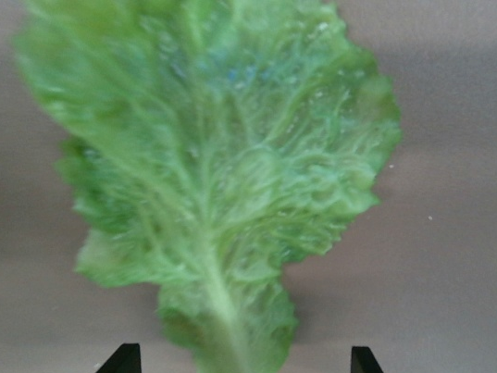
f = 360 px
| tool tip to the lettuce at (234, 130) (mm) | 103 |
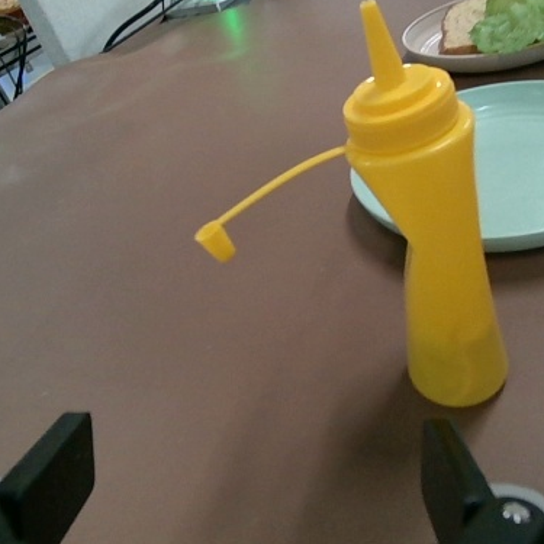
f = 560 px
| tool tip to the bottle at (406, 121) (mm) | 102 |
